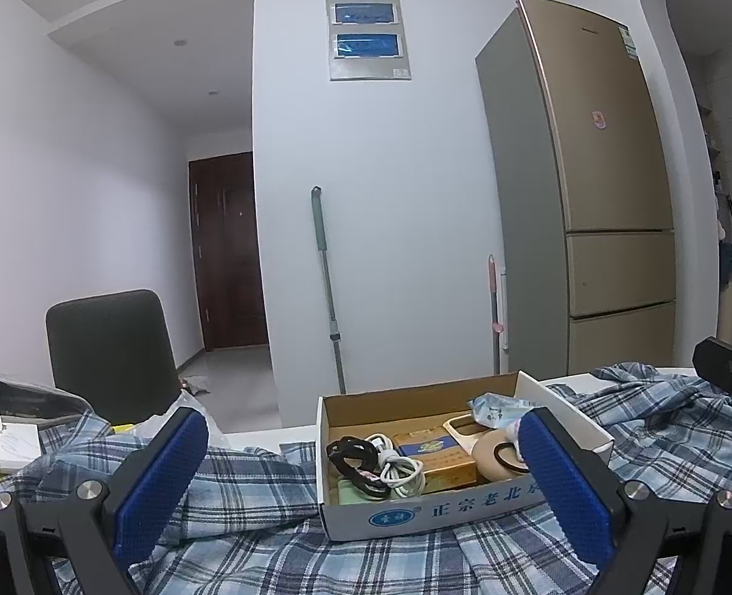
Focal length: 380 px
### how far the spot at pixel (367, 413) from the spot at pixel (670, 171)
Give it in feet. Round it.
5 ft

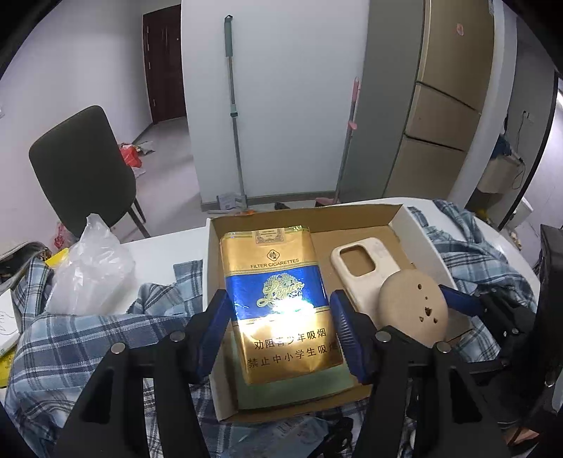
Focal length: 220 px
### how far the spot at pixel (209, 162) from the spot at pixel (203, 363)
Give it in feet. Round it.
4 ft

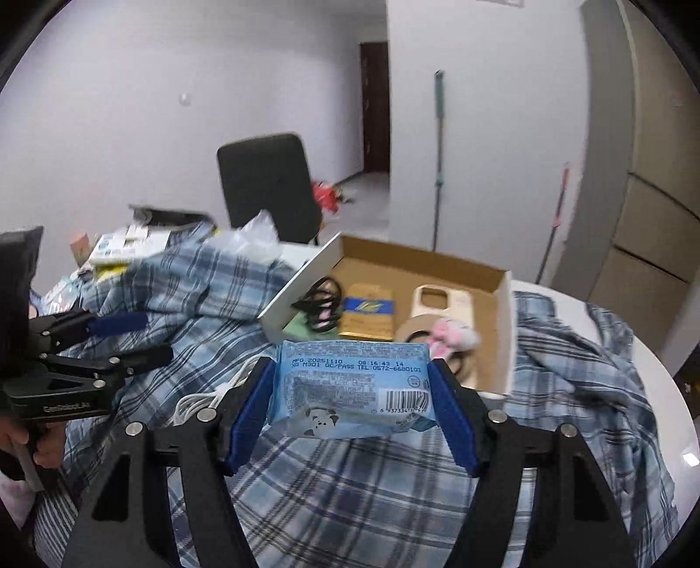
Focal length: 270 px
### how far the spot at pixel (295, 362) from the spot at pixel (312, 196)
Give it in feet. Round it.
4 ft

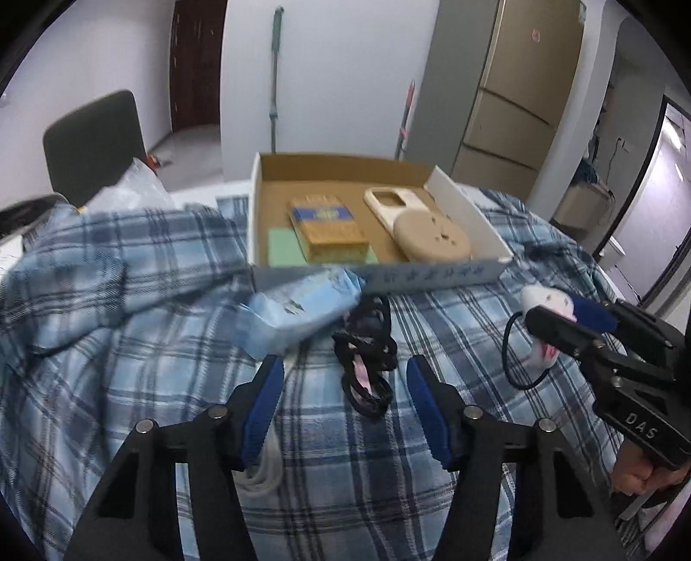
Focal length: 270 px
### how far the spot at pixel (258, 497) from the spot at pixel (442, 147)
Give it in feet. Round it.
4 ft

